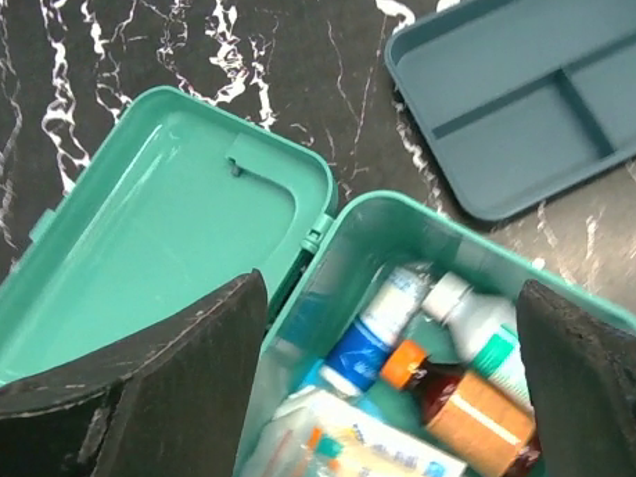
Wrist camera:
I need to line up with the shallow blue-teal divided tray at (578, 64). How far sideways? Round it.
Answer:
Right 13 centimetres
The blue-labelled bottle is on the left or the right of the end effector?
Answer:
Left
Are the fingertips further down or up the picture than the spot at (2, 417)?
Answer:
Up
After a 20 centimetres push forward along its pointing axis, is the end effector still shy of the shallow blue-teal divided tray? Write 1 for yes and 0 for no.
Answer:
1
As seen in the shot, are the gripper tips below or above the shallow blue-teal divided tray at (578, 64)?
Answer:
Below
